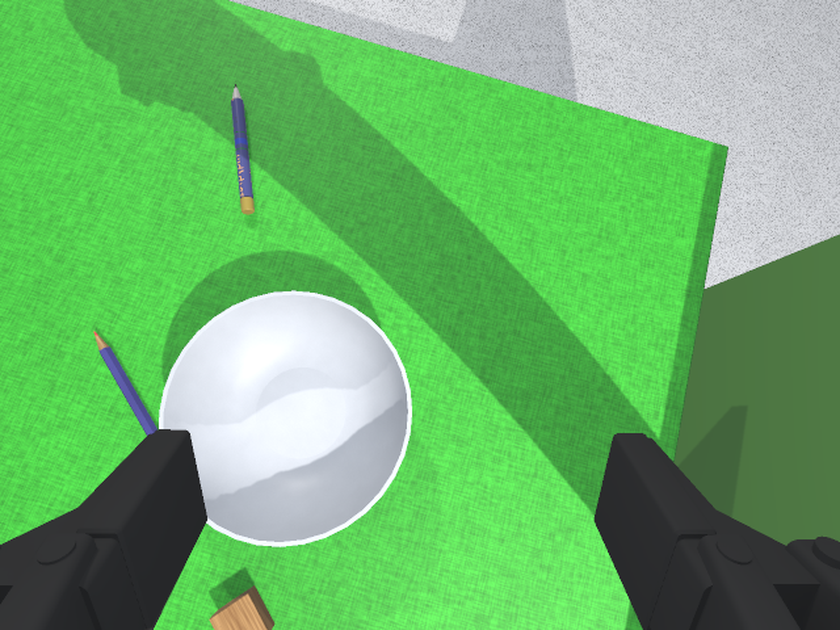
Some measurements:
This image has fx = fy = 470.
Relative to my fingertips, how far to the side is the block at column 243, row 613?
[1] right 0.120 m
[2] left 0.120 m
2

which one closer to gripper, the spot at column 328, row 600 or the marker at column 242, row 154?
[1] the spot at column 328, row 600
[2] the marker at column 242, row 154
1

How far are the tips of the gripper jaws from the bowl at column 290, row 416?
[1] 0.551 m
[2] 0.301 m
2

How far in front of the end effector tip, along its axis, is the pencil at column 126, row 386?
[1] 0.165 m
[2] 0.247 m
2

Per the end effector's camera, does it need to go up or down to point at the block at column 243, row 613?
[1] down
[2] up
1

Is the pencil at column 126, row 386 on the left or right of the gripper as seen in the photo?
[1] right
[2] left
2

